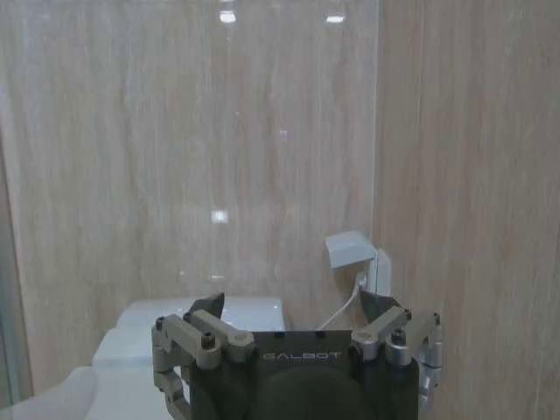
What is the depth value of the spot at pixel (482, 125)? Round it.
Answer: 40 centimeters.
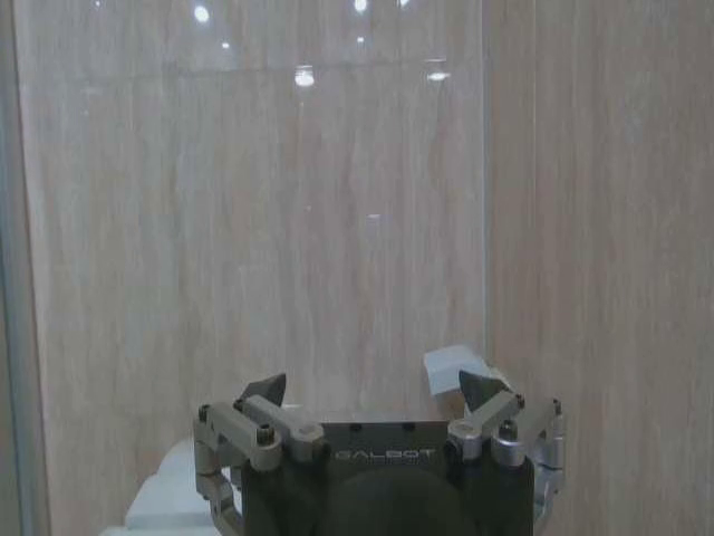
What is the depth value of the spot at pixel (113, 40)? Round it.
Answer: 83 centimeters.
